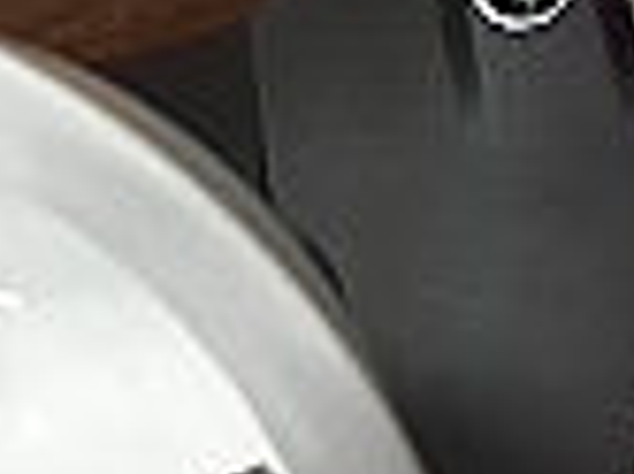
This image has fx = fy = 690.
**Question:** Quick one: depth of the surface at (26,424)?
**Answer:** Roughly 15.3 centimetres.

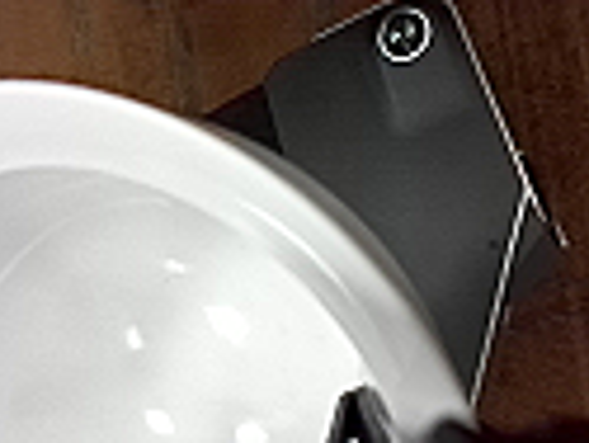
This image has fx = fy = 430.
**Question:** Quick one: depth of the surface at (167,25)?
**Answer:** Roughly 92.6 centimetres.

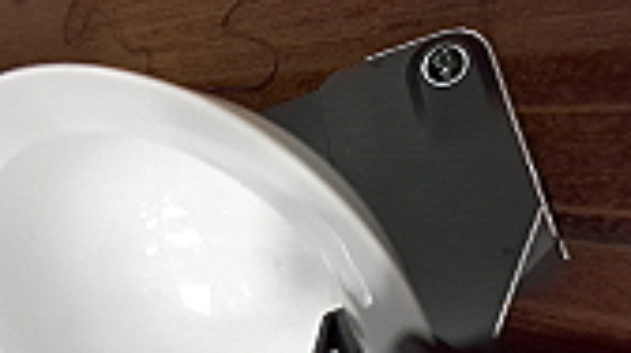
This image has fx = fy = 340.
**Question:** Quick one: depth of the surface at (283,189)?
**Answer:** Roughly 11.3 centimetres.

